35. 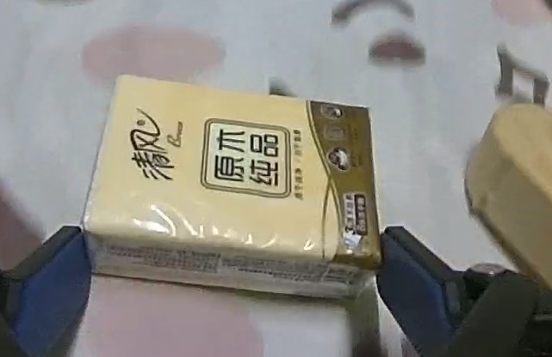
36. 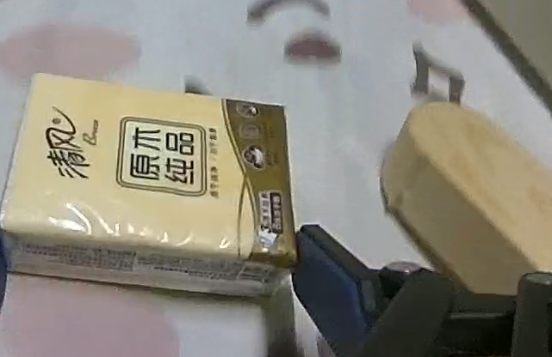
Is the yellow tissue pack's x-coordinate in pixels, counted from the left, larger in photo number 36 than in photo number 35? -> no
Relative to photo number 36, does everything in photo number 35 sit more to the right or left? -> right
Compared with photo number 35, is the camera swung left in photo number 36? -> no
